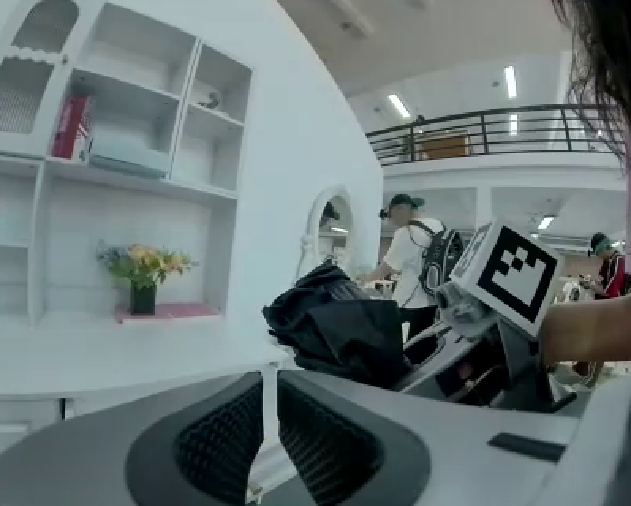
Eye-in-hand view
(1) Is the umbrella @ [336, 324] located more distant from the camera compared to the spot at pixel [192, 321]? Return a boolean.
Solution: false
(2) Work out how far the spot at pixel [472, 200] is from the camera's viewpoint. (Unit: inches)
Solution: about 152.9 in
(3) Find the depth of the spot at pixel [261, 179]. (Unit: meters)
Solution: about 1.318 m
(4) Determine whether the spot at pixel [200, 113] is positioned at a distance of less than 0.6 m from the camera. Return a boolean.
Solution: false
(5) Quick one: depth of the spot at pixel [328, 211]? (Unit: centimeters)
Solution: about 184.3 cm
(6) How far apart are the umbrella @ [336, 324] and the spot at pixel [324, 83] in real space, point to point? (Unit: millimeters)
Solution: about 2155 mm
